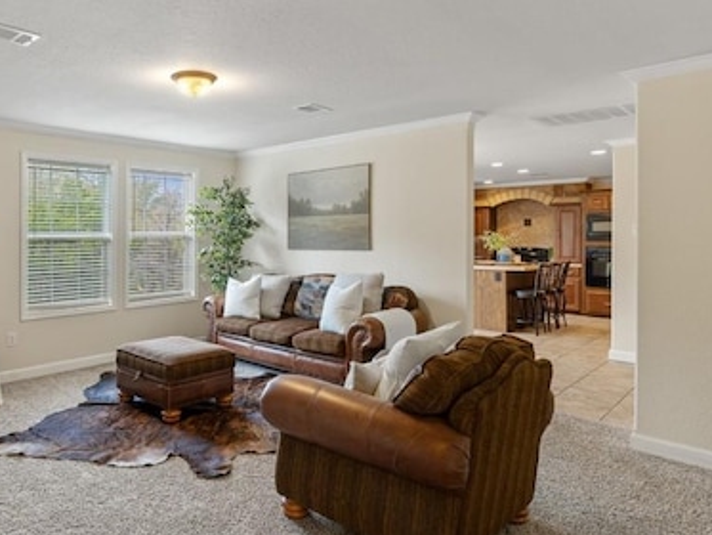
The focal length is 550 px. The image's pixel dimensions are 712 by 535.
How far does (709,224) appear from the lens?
366cm

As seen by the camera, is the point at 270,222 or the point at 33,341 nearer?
the point at 33,341

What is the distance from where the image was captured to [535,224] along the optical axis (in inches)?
461

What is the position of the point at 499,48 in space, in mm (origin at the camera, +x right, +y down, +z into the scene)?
(773, -1235, 3240)

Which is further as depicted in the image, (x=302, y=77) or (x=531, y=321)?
(x=531, y=321)

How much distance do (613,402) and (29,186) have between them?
17.8 ft

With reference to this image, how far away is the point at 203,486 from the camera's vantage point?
9.59 ft

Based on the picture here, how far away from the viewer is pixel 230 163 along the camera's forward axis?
661 centimetres

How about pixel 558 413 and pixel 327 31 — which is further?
pixel 558 413

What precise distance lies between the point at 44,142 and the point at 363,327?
11.3 feet

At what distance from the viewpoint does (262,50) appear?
9.97 feet

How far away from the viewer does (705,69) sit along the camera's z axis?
3.62 meters

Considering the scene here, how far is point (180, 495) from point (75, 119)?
339 centimetres

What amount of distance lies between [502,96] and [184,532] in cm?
364

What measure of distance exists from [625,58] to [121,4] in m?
2.87

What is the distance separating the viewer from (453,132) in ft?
16.6

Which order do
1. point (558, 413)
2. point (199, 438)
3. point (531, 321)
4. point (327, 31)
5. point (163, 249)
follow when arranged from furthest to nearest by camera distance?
point (531, 321) > point (163, 249) > point (558, 413) > point (199, 438) > point (327, 31)

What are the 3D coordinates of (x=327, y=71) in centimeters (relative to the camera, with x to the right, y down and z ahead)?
(-20, -126, 352)

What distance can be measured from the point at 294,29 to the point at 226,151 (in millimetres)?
3923

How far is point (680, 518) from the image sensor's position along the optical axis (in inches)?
120

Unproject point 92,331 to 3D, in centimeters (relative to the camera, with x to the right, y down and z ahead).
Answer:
(-269, 65, 528)

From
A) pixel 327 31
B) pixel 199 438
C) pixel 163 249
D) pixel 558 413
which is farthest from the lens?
pixel 163 249

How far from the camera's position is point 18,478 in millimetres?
2820
